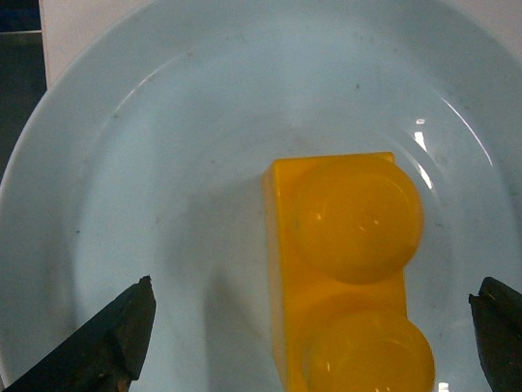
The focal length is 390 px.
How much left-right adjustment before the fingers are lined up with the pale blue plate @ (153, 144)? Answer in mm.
48 mm left, more or less.
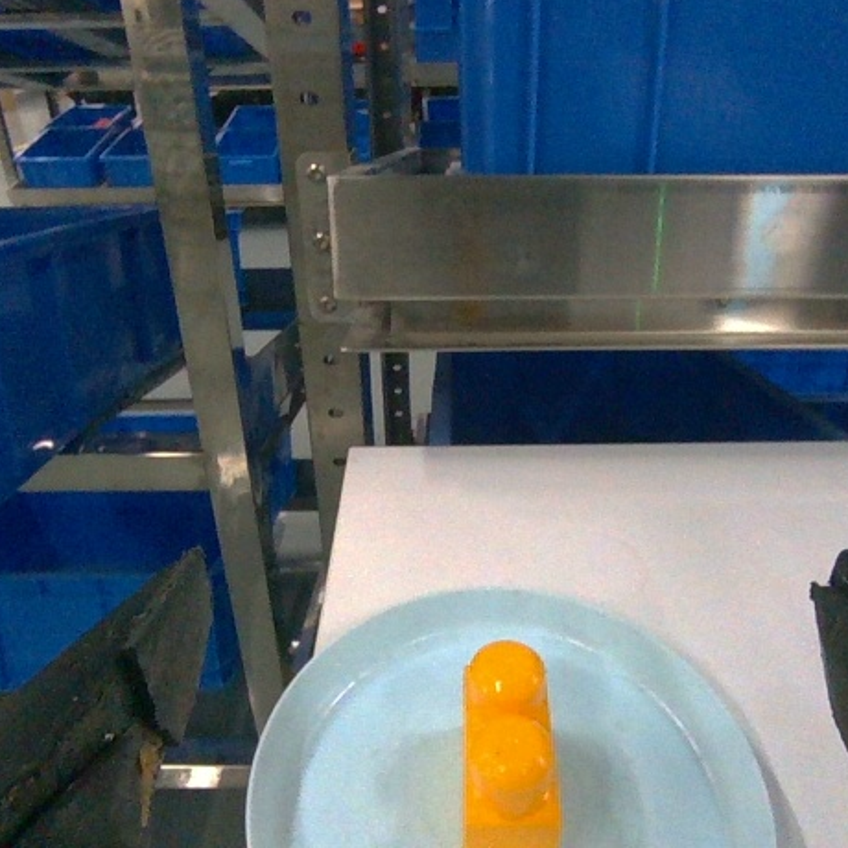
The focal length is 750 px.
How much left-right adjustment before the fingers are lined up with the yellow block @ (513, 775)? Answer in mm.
14 mm right, more or less.
